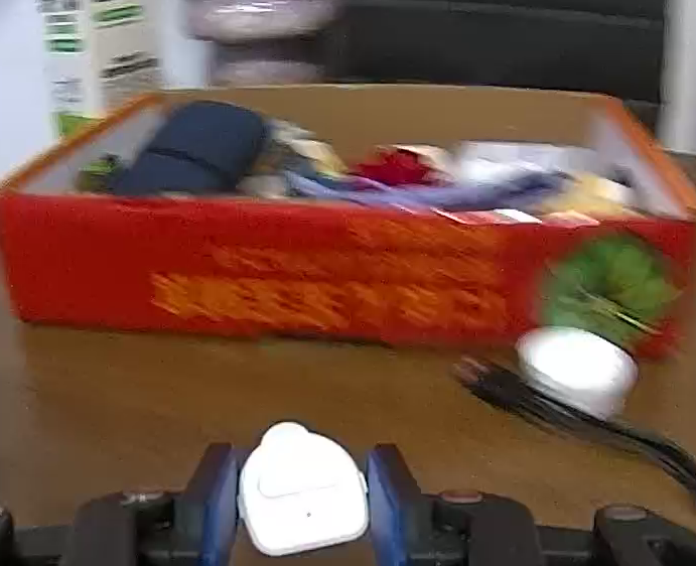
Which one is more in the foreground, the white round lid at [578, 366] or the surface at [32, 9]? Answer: The nearer one is the white round lid at [578, 366].
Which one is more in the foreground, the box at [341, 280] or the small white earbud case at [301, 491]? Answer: The nearer one is the small white earbud case.
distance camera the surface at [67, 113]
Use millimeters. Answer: The surface at [67, 113] sits about 565 mm away.
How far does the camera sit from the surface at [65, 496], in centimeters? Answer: The surface at [65, 496] sits about 24.8 cm away.
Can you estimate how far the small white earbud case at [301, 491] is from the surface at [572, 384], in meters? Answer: That's roughly 0.180 m.
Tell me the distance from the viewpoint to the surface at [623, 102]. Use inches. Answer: 20.1 in or so.
